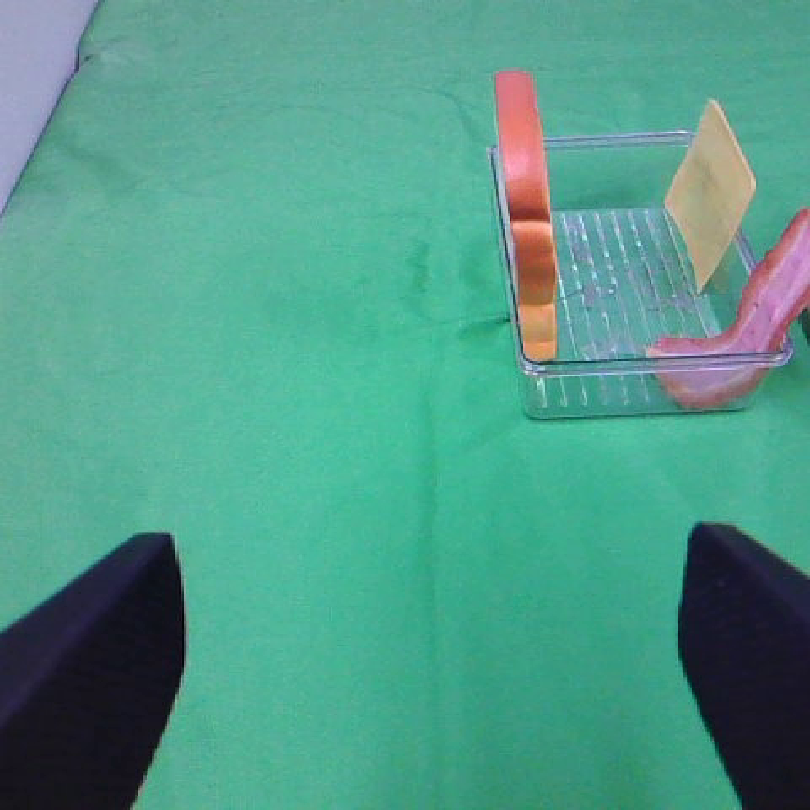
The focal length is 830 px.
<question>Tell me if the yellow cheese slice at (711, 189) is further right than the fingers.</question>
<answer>Yes.</answer>
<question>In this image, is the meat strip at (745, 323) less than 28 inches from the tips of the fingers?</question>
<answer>Yes.</answer>
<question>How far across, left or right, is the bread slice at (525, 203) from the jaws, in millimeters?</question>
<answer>50 millimeters right to line up with the bread slice at (525, 203).</answer>
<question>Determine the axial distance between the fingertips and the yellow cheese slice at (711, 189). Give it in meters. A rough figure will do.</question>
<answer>Looks like 0.38 meters.</answer>
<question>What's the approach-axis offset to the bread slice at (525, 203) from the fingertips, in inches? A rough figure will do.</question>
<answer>Close to 11 inches.</answer>
